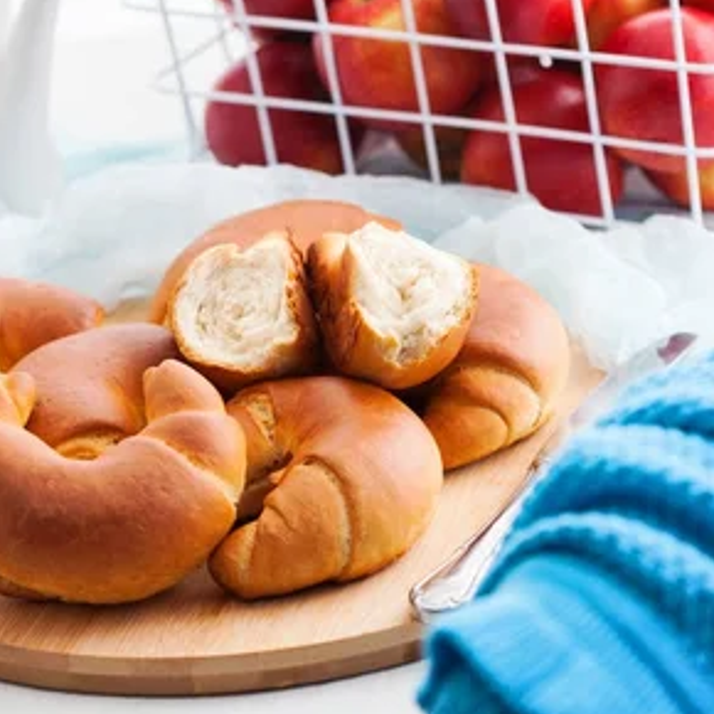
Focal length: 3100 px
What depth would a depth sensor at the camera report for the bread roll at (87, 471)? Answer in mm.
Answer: Around 1170 mm.
